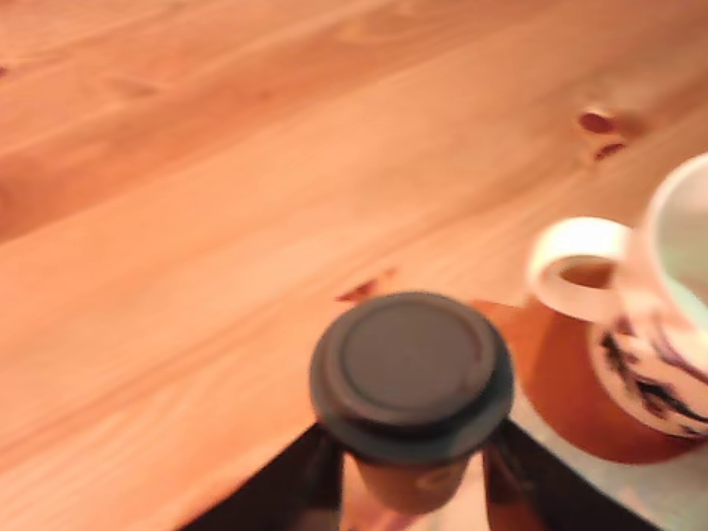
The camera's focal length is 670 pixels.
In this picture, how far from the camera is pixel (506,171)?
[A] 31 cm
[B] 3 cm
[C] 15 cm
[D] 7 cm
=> A
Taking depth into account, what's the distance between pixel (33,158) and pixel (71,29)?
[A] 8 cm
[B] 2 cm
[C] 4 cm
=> A
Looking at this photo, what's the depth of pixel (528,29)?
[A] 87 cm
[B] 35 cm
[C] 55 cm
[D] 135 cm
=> B
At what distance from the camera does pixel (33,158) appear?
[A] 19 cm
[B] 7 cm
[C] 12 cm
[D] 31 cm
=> D
